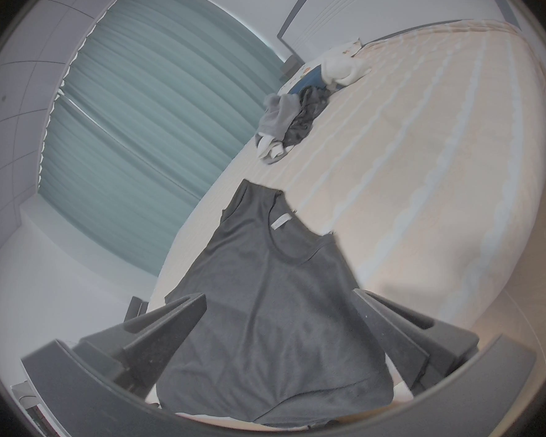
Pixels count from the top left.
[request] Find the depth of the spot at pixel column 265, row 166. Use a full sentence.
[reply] The estimated depth of the spot at pixel column 265, row 166 from the camera is 50.1 centimetres.
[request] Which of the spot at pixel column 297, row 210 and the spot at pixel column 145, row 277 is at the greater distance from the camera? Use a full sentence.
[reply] Of the two, the spot at pixel column 297, row 210 and the spot at pixel column 145, row 277, the farther is the spot at pixel column 145, row 277.
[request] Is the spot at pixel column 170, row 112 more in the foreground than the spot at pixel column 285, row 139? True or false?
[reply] False.
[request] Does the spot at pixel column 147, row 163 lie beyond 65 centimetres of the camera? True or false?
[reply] True.
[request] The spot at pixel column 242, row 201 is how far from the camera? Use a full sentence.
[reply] Along the camera's viewing axis, the spot at pixel column 242, row 201 is 40.7 centimetres out.
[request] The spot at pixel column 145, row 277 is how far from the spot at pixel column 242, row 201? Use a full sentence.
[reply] The straight-line distance between the spot at pixel column 242, row 201 and the spot at pixel column 145, row 277 is 282.8 centimetres.
